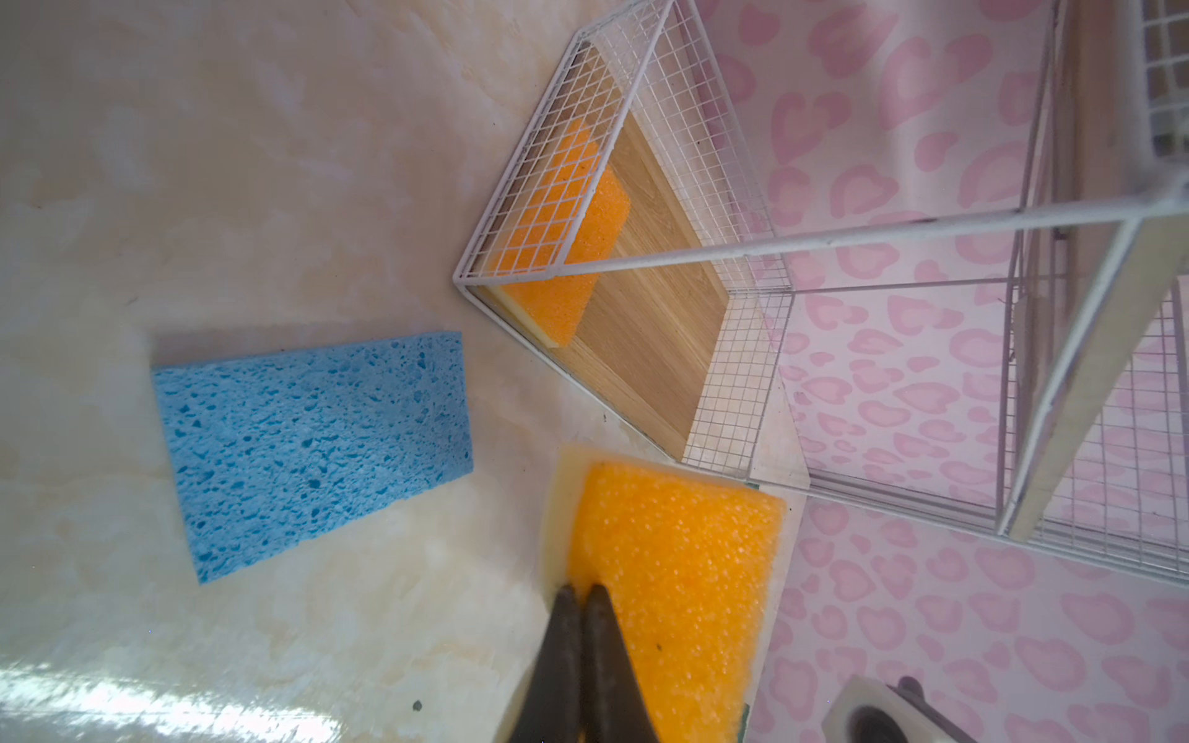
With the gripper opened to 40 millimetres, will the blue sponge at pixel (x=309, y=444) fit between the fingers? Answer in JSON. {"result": false}
